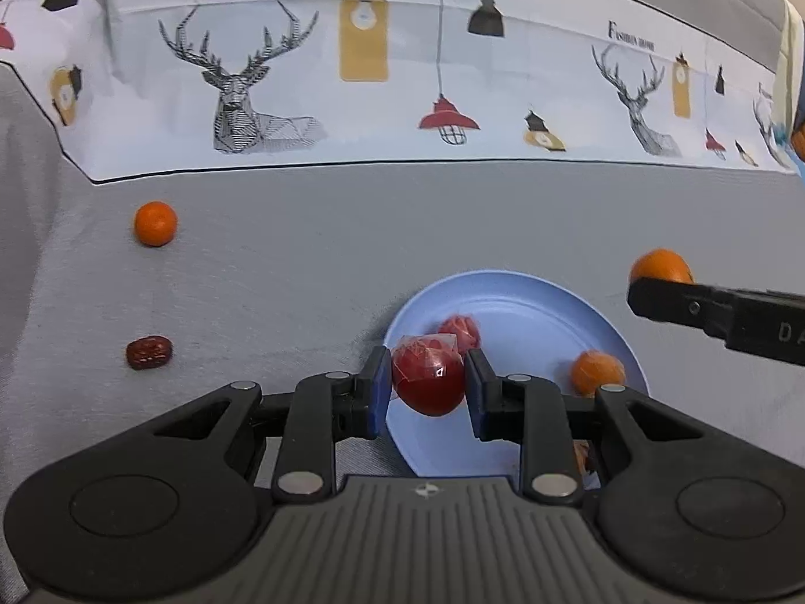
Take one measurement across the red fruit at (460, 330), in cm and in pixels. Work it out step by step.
Actual size ≈ 2.8 cm
Endpoints: (448, 318), (478, 347)
Apparent size = √((478 - 448)² + (347 - 318)²) = 42 px
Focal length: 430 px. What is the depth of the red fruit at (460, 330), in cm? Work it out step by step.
Depth = focal length × actual size / apparent size = 430 × 2.8 / 42 = 28.7 cm
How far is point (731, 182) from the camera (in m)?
0.67
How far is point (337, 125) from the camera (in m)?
0.46
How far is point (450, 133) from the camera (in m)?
0.50
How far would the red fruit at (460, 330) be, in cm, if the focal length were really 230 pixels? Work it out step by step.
Depth = focal length × actual size / apparent size = 230 × 2.8 / 42 = 15.3 cm
